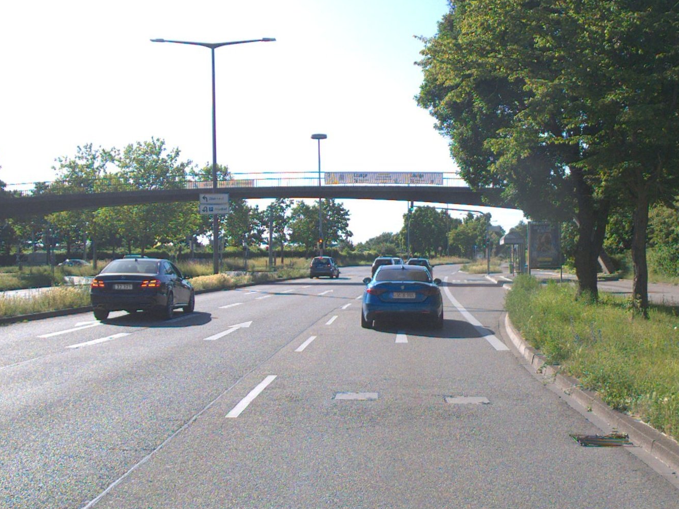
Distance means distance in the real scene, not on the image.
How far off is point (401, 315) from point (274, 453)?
36.1ft

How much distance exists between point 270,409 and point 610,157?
1175cm

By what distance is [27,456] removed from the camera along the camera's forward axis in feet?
22.6

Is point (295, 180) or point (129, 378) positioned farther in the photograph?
point (295, 180)

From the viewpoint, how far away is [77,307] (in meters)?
24.3

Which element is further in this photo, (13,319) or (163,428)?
(13,319)

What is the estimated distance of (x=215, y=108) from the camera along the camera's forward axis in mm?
42787

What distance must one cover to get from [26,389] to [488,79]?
36.0 feet

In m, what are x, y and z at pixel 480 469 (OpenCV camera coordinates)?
(1.10, 1.60, 6.39)

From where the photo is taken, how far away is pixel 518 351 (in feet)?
48.2

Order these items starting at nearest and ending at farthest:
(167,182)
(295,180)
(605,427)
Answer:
(605,427) < (295,180) < (167,182)

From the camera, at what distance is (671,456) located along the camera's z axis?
6.42 m

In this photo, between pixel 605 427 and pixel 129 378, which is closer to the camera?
pixel 605 427

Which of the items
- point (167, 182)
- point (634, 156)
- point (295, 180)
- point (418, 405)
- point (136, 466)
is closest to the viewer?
point (136, 466)

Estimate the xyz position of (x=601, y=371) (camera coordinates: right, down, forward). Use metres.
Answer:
(3.14, 1.34, 9.75)

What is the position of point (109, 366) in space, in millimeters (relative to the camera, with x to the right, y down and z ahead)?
(-3396, 1579, 12539)

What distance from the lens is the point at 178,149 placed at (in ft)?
226

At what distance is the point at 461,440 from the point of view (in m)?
7.37

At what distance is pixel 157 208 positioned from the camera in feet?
219

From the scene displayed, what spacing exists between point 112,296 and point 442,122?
9.73 m

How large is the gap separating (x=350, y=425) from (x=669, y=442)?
297 cm

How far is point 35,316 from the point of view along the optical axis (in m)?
21.2

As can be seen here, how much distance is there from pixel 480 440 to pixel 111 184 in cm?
6320
